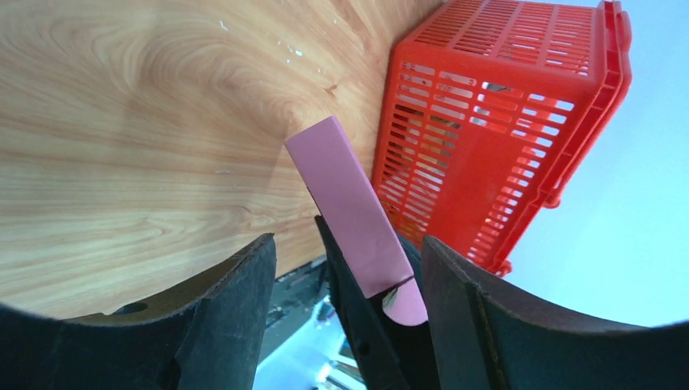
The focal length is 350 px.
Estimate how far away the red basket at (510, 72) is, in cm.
38.9
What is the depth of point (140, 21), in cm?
14.2
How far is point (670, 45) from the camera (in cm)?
68.2
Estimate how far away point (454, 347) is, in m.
0.100
